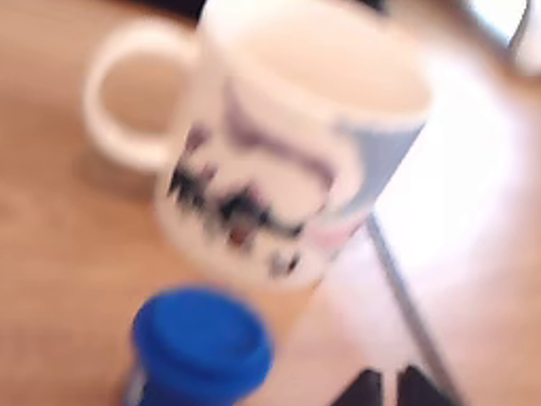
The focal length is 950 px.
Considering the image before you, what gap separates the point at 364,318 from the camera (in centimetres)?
34.3

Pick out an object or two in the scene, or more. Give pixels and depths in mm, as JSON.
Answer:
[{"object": "mug", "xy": [284, 123], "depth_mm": 288}, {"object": "capsule", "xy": [187, 373], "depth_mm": 239}]

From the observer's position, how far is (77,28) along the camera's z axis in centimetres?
42.8

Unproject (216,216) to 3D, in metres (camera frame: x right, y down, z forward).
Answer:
(-0.018, 0.005, 0.318)

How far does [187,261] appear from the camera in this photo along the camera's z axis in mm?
333

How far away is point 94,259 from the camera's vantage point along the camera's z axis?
0.318m

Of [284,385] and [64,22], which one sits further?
[64,22]

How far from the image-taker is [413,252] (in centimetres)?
38.6

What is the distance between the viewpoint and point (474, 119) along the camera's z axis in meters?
0.505

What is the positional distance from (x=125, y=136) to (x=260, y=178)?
53 mm

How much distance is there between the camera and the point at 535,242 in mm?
429

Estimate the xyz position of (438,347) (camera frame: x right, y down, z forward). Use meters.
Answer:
(0.061, 0.053, 0.345)

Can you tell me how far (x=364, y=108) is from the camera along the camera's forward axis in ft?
1.144

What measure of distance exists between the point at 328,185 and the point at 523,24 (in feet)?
1.055

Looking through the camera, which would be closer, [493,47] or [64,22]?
[64,22]

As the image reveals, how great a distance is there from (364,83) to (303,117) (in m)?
0.070

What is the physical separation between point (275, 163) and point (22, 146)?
10.4cm

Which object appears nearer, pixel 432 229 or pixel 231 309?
pixel 231 309
